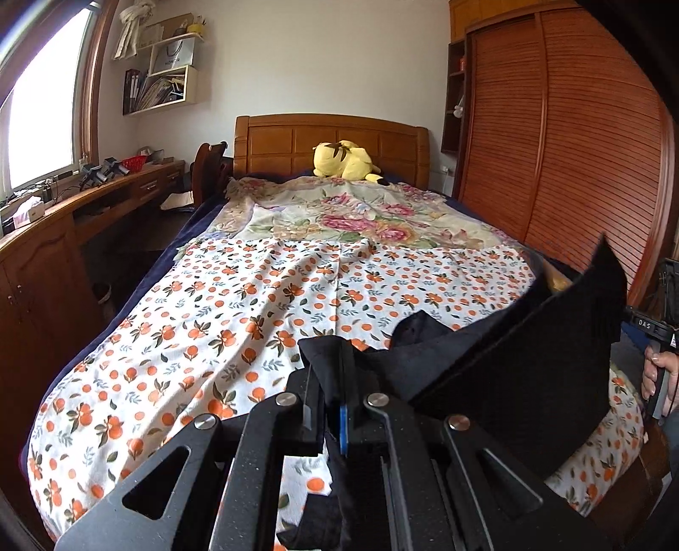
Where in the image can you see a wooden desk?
[85,211]

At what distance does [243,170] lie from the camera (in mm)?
1521

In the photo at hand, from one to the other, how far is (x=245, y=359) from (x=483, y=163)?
5.129 feet

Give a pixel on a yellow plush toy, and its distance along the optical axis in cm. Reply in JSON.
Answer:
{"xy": [343, 159], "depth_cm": 143.1}

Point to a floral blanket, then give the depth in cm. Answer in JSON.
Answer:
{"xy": [361, 216], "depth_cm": 109.1}

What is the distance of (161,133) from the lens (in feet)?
4.424

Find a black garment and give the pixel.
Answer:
(530, 364)

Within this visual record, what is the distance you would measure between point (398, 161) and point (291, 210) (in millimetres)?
1004

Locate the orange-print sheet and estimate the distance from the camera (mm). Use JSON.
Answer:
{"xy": [238, 305], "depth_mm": 507}

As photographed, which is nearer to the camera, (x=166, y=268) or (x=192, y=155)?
(x=166, y=268)

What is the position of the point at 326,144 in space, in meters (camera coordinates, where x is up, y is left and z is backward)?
(0.845, 0.043, -1.400)

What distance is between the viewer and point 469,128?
4.178 feet

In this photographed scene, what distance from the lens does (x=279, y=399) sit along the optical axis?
0.254 ft

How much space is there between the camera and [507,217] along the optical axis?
1101 millimetres

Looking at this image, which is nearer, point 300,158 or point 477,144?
point 477,144

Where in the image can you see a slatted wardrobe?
(564,148)

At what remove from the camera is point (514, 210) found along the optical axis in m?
1.045

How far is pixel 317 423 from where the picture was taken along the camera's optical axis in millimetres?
71

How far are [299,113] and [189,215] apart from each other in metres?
0.968

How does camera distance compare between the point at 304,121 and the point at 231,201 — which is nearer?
the point at 231,201

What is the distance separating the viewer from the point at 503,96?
91.8 cm

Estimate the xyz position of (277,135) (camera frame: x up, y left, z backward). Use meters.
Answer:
(0.973, 0.366, -1.465)

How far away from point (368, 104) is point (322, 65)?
43.8cm
